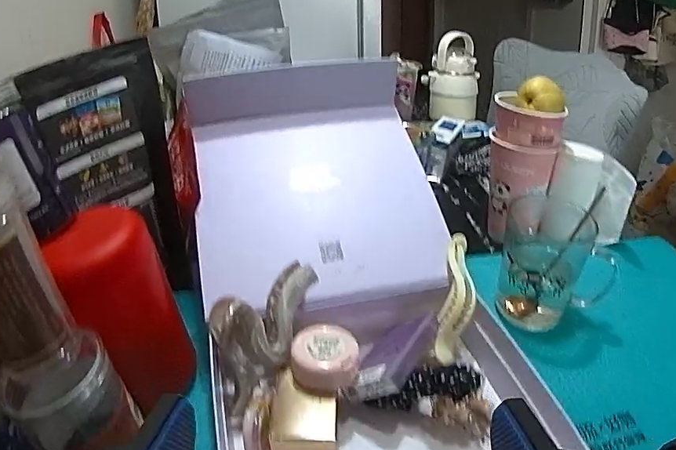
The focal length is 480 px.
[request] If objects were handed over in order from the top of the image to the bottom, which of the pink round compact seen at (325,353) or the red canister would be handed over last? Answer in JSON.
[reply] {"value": "the pink round compact"}
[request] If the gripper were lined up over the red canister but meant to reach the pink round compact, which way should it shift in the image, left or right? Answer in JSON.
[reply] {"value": "right"}
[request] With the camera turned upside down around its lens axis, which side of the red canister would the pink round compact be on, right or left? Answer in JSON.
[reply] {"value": "left"}
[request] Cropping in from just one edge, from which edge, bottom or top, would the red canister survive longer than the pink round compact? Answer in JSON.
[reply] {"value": "bottom"}
